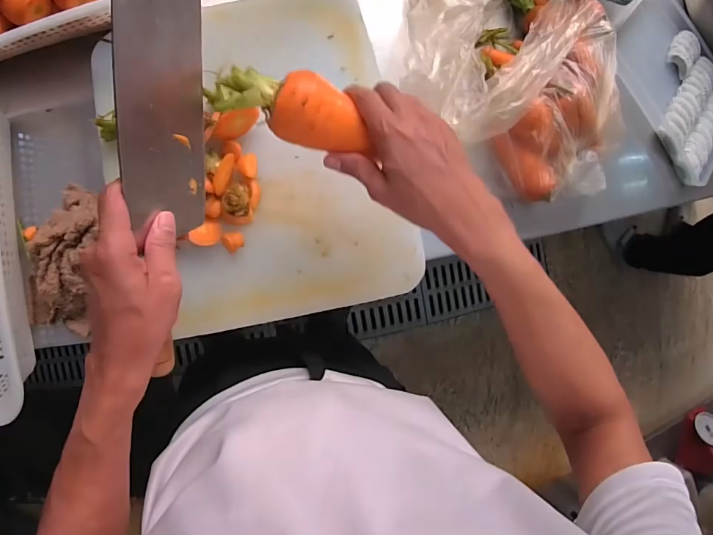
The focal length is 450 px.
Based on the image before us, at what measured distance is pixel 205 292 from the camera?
47.3 cm

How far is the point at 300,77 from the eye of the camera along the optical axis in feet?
1.09

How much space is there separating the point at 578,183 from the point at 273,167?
1.276 feet

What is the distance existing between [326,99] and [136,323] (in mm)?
217

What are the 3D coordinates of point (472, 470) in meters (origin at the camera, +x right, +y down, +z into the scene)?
(0.094, 0.153, 0.314)

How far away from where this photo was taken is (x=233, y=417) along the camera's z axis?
0.37 meters

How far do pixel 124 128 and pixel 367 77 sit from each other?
0.33m

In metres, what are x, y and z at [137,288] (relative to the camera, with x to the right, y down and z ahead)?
(-0.136, 0.014, 0.258)

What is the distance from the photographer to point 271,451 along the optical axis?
309mm

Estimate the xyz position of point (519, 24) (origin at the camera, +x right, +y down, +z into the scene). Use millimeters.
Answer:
(263, -360, 583)

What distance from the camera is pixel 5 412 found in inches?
14.25

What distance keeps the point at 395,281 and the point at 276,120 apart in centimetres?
24.5

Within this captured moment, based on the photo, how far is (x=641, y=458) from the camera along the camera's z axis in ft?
0.96

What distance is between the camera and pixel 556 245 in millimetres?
1596

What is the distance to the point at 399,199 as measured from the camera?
33.1cm

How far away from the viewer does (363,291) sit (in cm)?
50.7

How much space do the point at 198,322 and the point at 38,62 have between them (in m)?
0.44

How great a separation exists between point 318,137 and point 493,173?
296 mm
